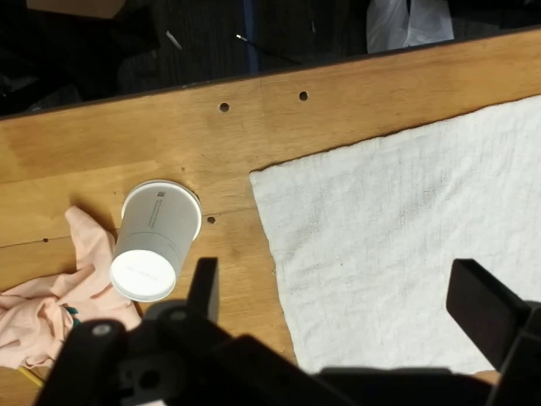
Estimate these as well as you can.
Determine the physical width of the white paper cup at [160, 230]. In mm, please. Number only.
69
